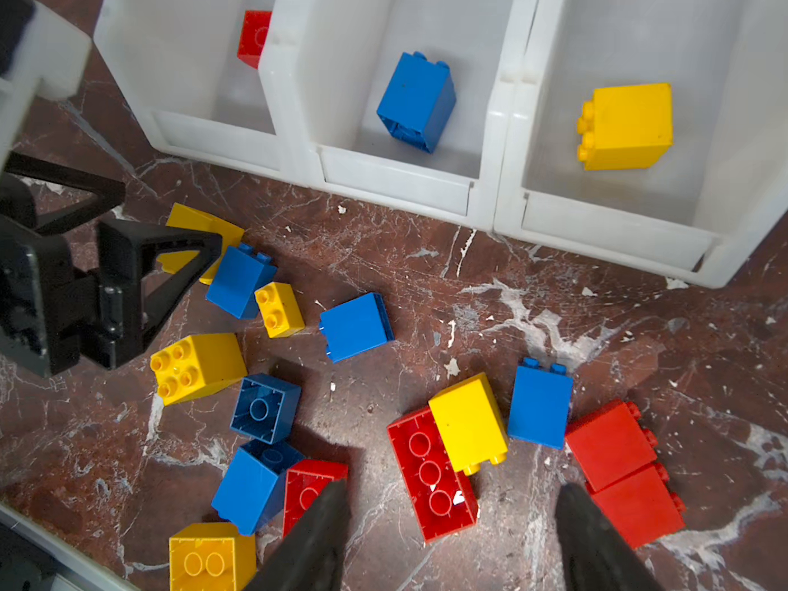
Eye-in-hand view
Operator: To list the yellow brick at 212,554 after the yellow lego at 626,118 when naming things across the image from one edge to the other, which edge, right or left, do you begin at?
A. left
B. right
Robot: B. right
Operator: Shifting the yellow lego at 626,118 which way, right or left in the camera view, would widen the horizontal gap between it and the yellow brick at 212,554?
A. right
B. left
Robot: A. right
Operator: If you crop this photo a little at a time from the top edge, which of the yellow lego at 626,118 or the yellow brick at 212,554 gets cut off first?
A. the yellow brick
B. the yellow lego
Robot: B. the yellow lego
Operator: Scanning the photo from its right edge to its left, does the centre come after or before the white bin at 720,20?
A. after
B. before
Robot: A. after
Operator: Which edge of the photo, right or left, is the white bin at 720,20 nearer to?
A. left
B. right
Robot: B. right
